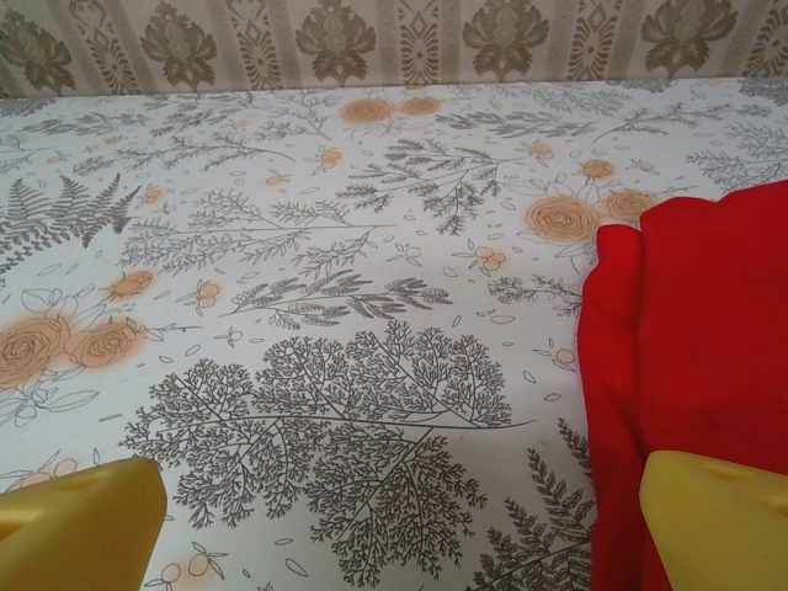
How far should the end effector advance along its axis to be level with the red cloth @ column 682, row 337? 9.3 centimetres
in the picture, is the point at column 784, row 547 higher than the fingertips No
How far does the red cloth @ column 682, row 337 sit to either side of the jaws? Right 11.2 centimetres
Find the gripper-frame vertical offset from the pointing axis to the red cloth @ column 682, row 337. Down 2.3 centimetres
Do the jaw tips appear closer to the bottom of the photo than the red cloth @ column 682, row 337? Yes
